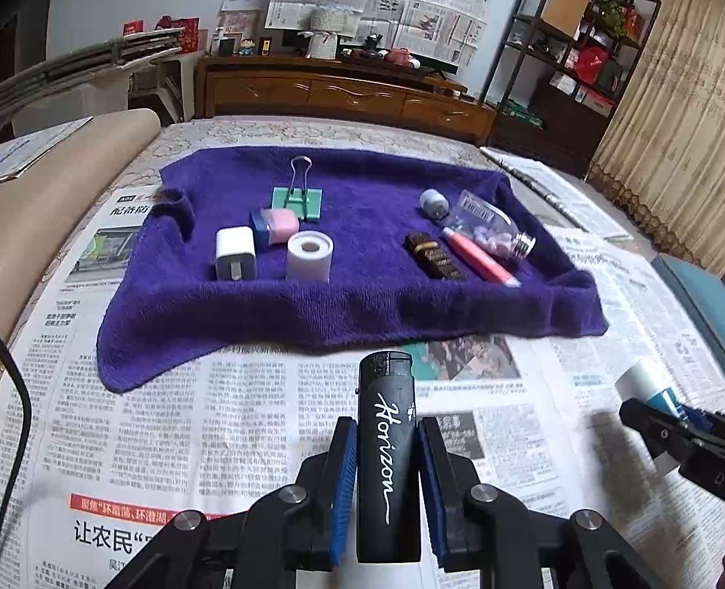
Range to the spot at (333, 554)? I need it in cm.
5.8 cm
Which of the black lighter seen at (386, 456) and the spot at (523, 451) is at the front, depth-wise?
the black lighter seen at (386, 456)
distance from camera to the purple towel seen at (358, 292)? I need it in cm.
18.7 cm
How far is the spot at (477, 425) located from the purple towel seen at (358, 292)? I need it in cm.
10.0 cm
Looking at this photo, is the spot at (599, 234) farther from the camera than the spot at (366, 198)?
yes
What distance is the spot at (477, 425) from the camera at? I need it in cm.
17.8 cm
